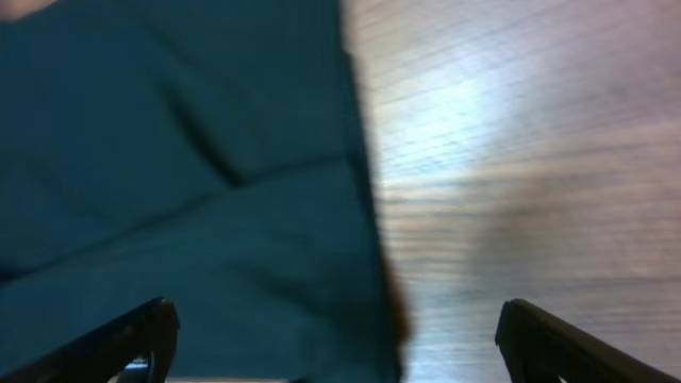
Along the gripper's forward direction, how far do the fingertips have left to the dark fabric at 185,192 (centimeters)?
About 17.5 centimeters.
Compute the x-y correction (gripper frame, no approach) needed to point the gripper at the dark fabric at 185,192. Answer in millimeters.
Move the gripper 121 millimeters to the left and 43 millimeters down.
